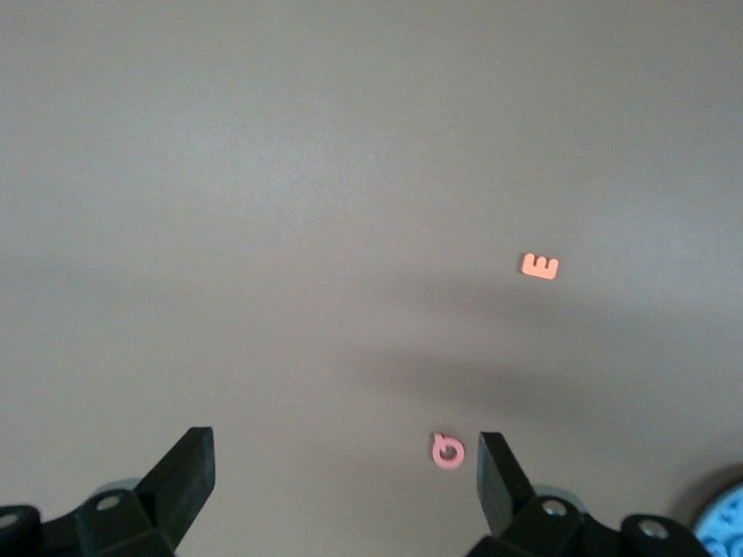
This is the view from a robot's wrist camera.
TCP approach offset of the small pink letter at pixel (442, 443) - 29.0 centimetres
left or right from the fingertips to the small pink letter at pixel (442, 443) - right
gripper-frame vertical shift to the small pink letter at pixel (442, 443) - 13.0 centimetres down
